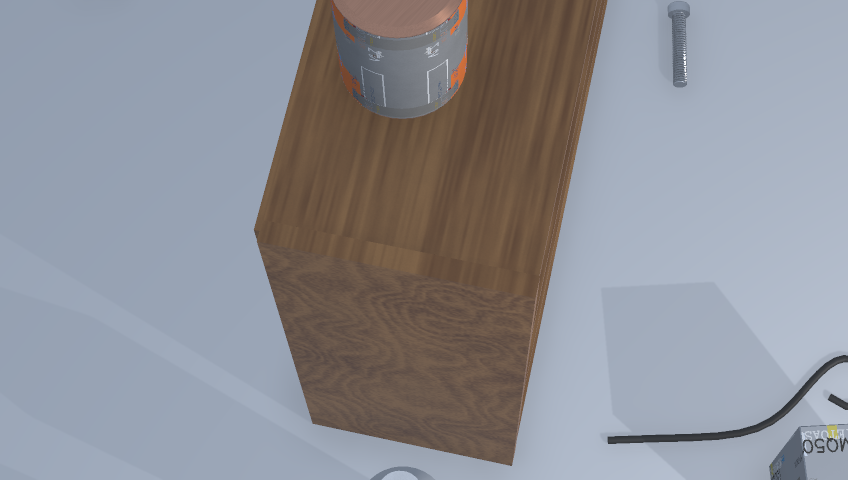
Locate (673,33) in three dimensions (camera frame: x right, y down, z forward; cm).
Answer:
(21.1, -17.4, 145.4)

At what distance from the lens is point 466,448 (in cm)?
131.7

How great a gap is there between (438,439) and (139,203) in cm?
32.5

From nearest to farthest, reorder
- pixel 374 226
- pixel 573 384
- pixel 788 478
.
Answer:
pixel 374 226
pixel 788 478
pixel 573 384

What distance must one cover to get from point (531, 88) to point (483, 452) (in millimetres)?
405

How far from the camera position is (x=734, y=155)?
142.7cm

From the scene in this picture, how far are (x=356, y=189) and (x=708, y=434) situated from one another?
0.479 m

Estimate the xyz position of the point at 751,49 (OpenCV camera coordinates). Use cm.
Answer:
(27.8, -16.2, 146.1)

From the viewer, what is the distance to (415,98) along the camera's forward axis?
0.966 m

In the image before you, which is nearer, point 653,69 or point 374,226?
point 374,226

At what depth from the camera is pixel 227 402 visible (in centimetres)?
136.0

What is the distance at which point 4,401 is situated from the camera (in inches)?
53.68

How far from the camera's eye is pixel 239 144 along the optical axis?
1.438m

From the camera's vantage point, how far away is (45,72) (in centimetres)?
146.4

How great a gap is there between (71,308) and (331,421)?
236 millimetres

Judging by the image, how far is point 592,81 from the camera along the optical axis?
145.3 centimetres

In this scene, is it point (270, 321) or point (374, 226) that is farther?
point (270, 321)
